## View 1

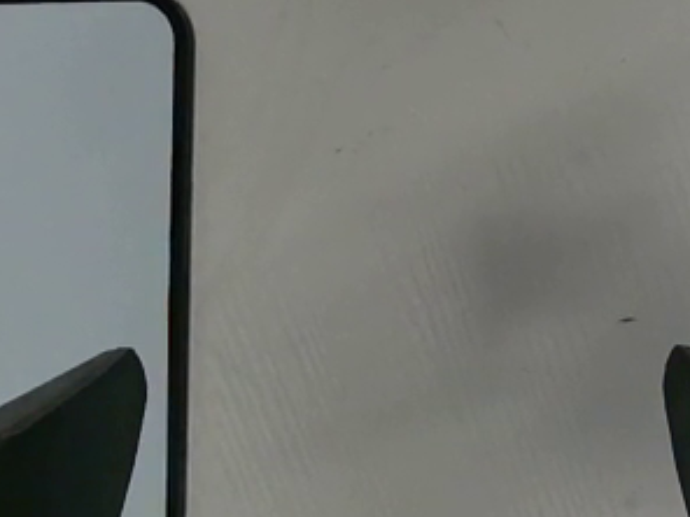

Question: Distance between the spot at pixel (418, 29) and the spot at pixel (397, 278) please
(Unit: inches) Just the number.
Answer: 3.3

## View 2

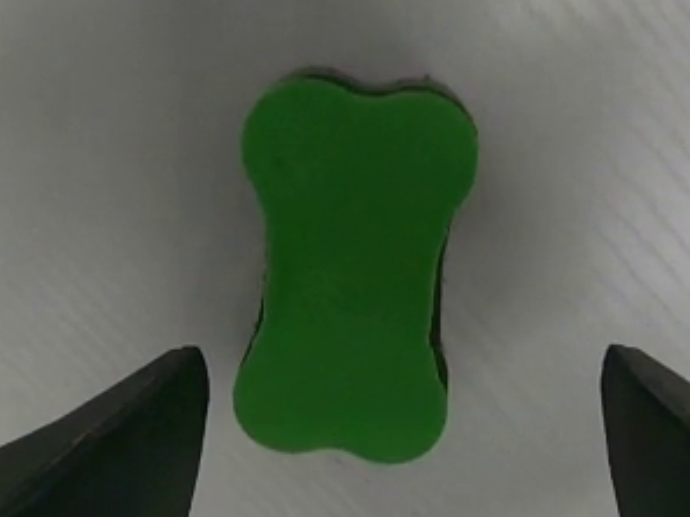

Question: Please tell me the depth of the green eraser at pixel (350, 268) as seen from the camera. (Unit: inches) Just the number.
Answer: 6.5

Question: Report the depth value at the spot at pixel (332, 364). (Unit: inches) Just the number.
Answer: 6.7

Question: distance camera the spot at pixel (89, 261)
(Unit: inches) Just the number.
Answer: 7.5

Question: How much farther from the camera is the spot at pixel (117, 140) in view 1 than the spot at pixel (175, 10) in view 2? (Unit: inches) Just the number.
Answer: 6.7

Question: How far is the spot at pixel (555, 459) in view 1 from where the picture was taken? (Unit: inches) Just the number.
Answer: 11.7

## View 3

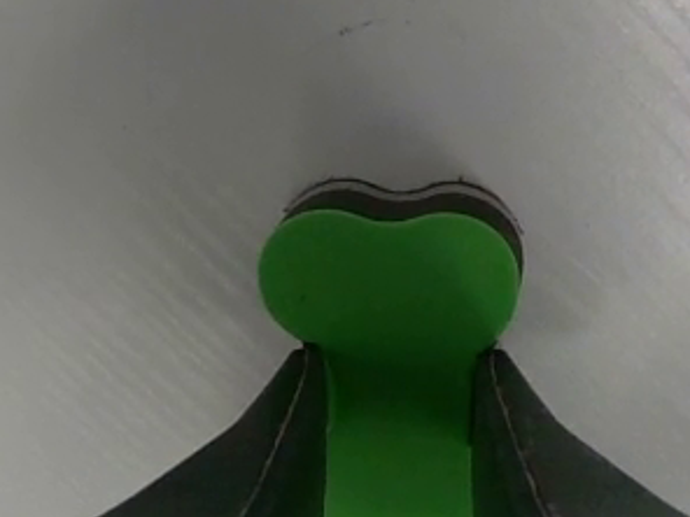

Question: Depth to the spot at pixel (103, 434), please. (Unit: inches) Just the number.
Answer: 7.3

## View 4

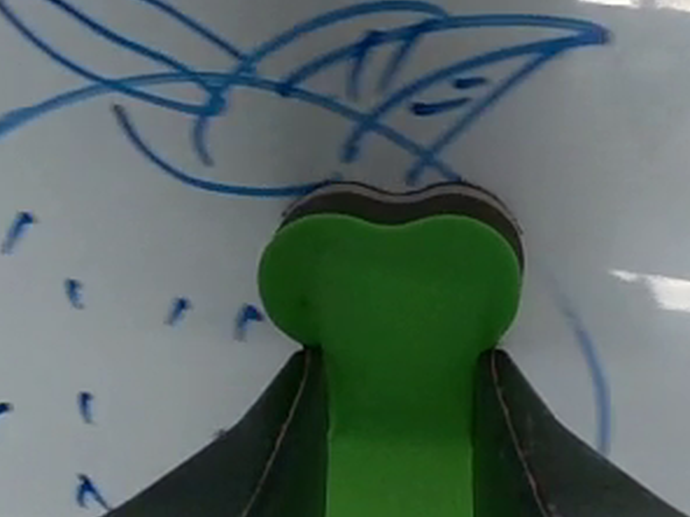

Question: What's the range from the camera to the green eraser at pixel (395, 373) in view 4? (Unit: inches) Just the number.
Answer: 5.8

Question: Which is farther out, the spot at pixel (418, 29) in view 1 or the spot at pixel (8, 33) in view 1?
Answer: spot at pixel (8, 33) in view 1

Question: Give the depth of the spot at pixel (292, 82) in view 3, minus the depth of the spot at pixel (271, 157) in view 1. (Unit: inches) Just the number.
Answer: -6.9

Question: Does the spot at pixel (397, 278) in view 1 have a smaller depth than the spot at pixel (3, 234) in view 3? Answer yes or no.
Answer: No

